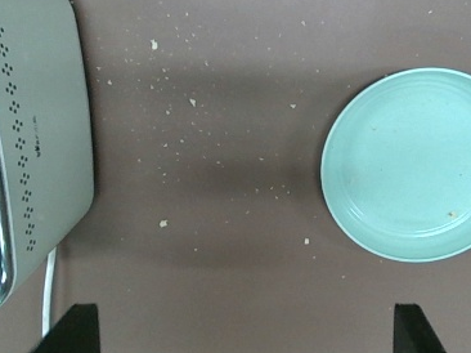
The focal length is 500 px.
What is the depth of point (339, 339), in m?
0.561
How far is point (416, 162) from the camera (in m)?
0.502
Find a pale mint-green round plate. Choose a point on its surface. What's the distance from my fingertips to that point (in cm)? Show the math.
Where the fingertips would meet: at (248, 314), depth ≈ 16.4 cm
Pale mint-green round plate: at (425, 155), depth ≈ 50.0 cm
Forward = object depth - fingertip depth = 50.0 - 16.4 = 33.6 cm
Right of the fingertips ≈ 15.6 cm
Down from the fingertips ≈ -3.2 cm
Distance = sqrt(forward^2 + right^2 + down^2) = sqrt(33.6^2 + 15.6^2 + (-3.2)^2) = 37.2 cm
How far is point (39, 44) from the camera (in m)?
0.383
